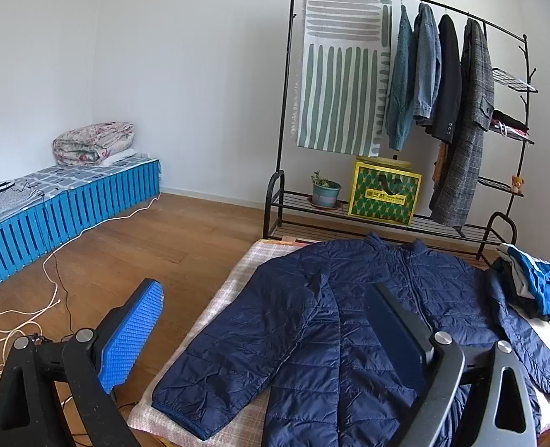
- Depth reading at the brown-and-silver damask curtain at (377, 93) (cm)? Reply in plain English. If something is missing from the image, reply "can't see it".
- can't see it
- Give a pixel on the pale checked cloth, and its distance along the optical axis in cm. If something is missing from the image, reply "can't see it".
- (218, 298), 58 centimetres
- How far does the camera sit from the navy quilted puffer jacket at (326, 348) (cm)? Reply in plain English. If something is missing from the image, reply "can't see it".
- I'd say 42 centimetres.
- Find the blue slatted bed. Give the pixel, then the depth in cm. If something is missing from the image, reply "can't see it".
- (53, 215), 104 centimetres
